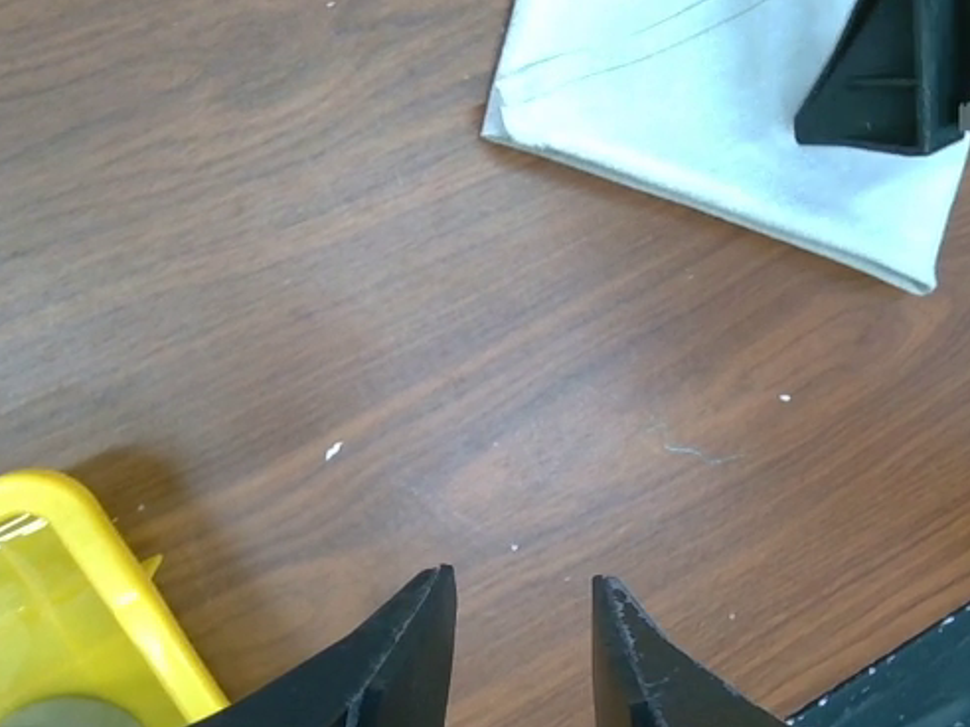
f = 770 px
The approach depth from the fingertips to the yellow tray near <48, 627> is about 6.2 cm.
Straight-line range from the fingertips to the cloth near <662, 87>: 26.5 cm.
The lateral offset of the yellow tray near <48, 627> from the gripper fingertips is 18.1 cm left.
